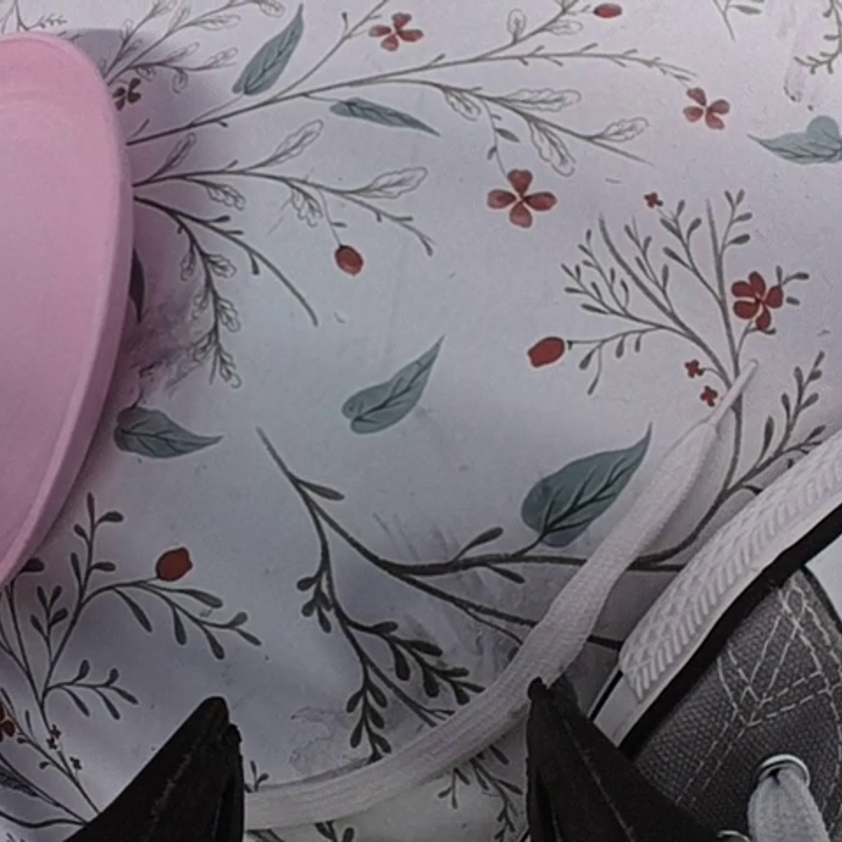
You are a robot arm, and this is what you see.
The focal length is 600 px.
In the photo, the shoe seen at 765,702 is found to the right of the gripper.
